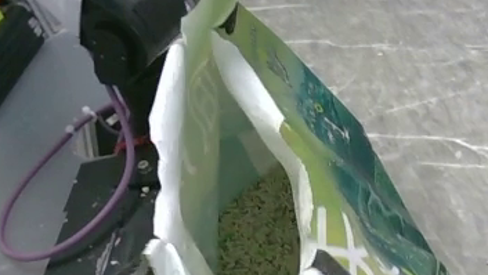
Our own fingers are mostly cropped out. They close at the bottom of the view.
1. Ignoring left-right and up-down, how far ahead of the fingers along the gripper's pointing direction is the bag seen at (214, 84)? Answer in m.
0.053
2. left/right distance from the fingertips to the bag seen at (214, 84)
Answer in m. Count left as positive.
0.007
